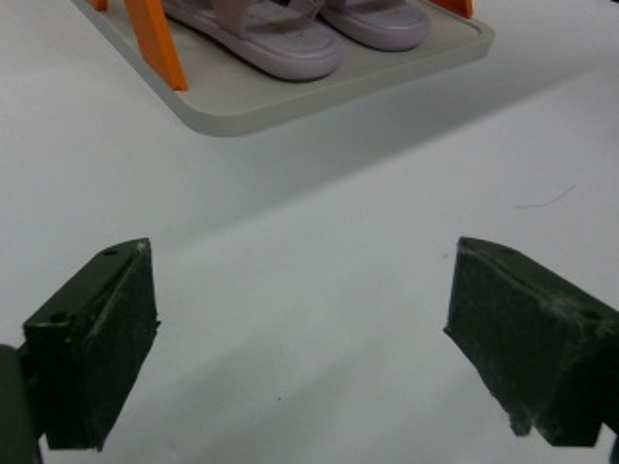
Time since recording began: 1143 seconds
**Question:** What's the camera depth reading for the spot at (x=320, y=261)? (in centimetres)
**Answer:** 16.0

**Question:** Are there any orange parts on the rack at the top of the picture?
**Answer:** Yes, there are orange upright pieces on it.

**Question:** From this vantage point, how far off is the shoes seen at (x=277, y=43)? (in centimetres)
**Answer:** 22.2

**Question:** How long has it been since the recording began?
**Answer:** It has been 1143 seconds since the recording began.

**Question:** farther from camera: the spot at (x=467, y=403) or the spot at (x=167, y=155)?
**Answer:** spot at (x=167, y=155)

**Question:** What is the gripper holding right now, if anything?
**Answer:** Nothing, it's empty

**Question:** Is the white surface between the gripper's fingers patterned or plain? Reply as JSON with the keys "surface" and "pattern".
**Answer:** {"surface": "white", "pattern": "plain"}

